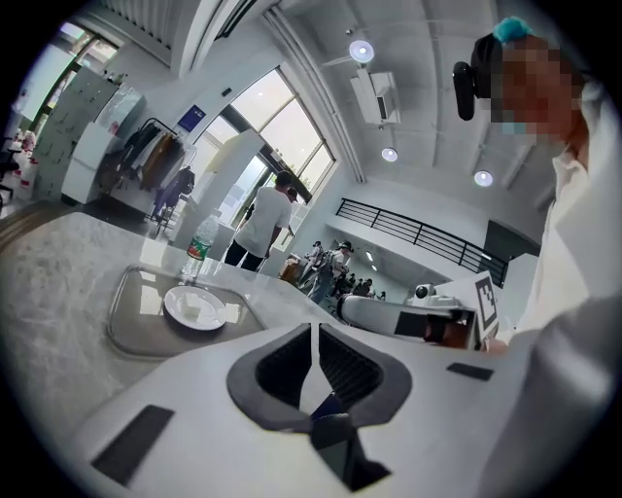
Prompt: Is the spot at x=419, y=178 farther from the camera than the spot at x=413, y=145?
Response: yes

Prompt: Camera-wise, the spot at x=369, y=309 or the spot at x=214, y=293, which is closer?
Response: the spot at x=369, y=309

Prompt: How far back from the lens is the spot at x=320, y=203, in cm?
Response: approximately 494 centimetres

Prompt: please estimate depth for the spot at x=336, y=223
Answer in cm.
Response: approximately 529 centimetres

Prompt: How far does the spot at x=336, y=223 sit from the spot at x=320, y=203, in cm?
Response: approximately 95 centimetres

Prompt: Depth reading at the spot at x=434, y=329, in cm?
Response: approximately 9 centimetres

Prompt: Please determine how far apart the spot at x=369, y=309 and the spot at x=419, y=178 are. Answer in cm.
Response: approximately 644 centimetres

Prompt: Give an estimate of the distance between the spot at x=214, y=293 and the spot at x=434, y=329. Answer in cm.
Response: approximately 52 centimetres

